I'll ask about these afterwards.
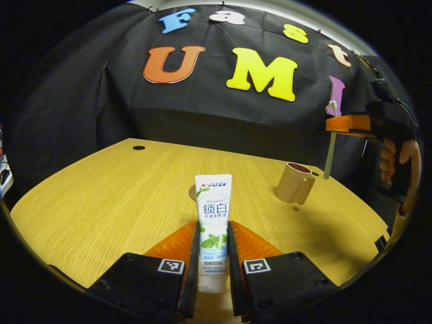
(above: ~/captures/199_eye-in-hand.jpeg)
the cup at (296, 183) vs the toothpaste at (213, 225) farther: The cup
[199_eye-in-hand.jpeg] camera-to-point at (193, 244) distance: 99 mm
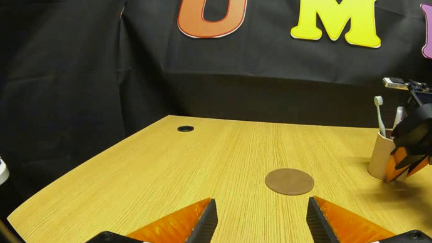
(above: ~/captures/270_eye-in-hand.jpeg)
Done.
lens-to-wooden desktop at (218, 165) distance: 385 mm
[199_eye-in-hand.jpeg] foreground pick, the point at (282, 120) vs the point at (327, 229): The point at (327, 229)
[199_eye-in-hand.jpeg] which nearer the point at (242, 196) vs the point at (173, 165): The point at (242, 196)
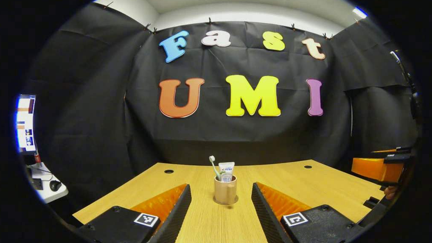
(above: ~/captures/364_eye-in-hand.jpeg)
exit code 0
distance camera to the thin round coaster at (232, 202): 360 mm
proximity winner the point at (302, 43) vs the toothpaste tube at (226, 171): The toothpaste tube at (226, 171)
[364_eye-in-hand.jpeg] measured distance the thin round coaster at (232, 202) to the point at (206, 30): 1231 mm
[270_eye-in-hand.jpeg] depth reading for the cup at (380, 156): 276 mm
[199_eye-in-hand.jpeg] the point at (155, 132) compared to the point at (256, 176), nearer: The point at (256, 176)
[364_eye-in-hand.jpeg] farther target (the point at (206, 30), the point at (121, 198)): The point at (206, 30)
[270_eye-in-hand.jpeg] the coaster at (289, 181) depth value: 315 mm
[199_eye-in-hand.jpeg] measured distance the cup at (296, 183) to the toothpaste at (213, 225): 253 mm
